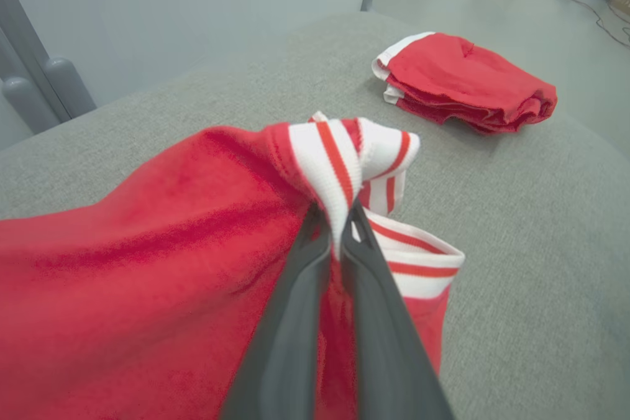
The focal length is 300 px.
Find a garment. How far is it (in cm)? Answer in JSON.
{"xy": [452, 80], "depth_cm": 28.0}
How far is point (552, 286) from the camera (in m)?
0.220
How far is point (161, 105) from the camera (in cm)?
25.1
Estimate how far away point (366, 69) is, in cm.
33.9
